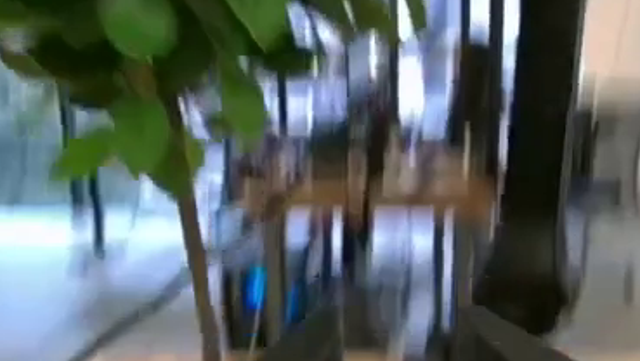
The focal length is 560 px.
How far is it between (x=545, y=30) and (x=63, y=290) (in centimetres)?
362.7

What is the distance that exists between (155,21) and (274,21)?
1.49 inches

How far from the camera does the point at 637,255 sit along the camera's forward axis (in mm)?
3800

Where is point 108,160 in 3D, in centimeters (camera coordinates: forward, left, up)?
(21.0, 7.7, 0.7)

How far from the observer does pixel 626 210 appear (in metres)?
3.14

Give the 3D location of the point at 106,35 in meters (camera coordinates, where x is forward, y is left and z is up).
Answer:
(0.166, 0.060, 0.040)

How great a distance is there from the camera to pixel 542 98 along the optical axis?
0.34 metres

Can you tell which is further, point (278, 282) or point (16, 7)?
point (278, 282)

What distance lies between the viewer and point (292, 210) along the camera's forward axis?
5.682ft

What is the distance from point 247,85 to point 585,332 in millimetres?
2818

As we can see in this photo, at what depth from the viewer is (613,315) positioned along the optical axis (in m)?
2.77

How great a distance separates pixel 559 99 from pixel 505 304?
0.434 feet

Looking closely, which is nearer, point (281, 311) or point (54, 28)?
point (54, 28)

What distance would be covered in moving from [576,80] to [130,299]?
3.26 meters

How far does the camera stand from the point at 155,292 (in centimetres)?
337.5

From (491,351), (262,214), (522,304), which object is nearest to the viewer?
(491,351)

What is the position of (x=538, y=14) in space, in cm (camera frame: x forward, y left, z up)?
(33.9, -13.1, 9.9)

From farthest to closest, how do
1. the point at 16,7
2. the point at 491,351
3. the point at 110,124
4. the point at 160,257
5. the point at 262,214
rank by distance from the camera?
1. the point at 160,257
2. the point at 262,214
3. the point at 110,124
4. the point at 16,7
5. the point at 491,351

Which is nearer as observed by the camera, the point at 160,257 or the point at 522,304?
the point at 522,304

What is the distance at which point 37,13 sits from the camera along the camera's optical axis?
17.7 cm

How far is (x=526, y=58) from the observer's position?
0.34 m

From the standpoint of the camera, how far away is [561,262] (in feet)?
1.13

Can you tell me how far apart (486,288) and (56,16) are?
286mm
